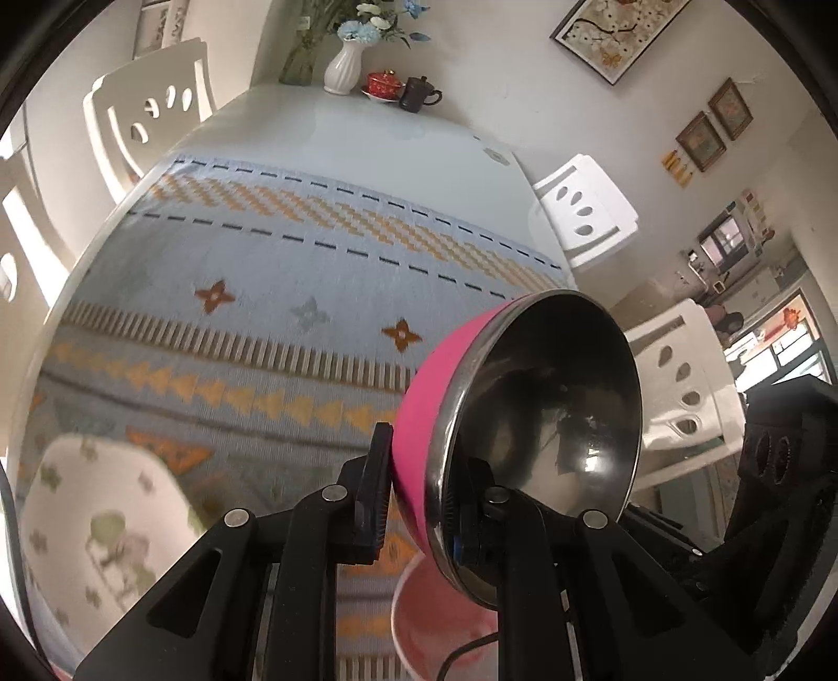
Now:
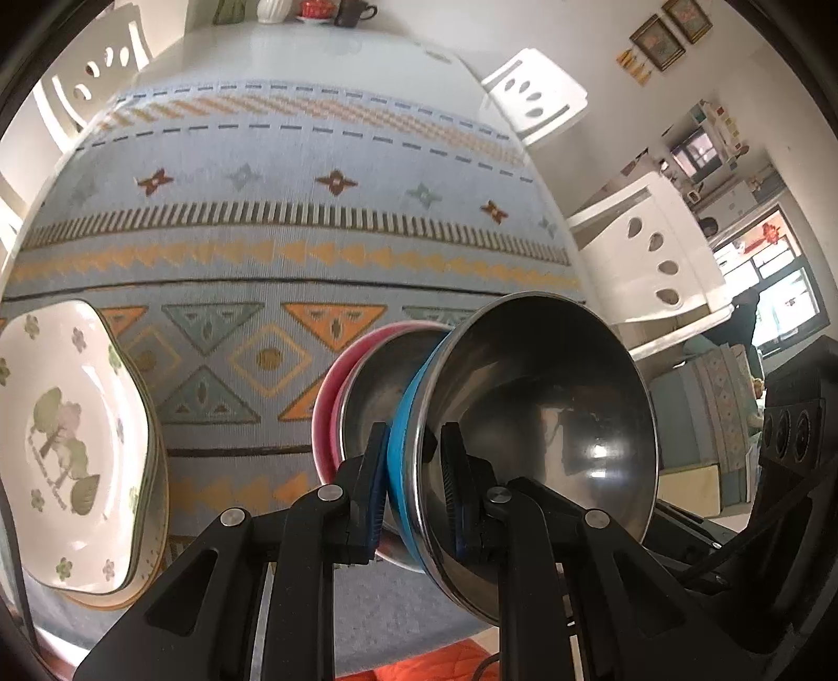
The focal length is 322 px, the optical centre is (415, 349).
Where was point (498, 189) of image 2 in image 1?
hidden
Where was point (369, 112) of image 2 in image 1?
[434, 238]
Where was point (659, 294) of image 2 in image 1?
[679, 424]
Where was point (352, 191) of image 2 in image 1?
[417, 348]
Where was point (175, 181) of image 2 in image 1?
[237, 302]
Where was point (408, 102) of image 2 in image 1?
[470, 225]
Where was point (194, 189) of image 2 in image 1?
[257, 319]
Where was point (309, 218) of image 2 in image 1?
[375, 379]
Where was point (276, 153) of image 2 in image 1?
[343, 288]
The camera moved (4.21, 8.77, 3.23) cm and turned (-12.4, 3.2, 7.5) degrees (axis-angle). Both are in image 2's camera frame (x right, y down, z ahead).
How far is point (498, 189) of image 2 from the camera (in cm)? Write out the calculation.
In image 1: hidden, so can't triangulate
Depth ≈ 40.1 cm
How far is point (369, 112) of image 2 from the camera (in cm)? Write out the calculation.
In image 1: (434, 238)
Lens distortion: too large to triangulate
Depth ≈ 36.4 cm
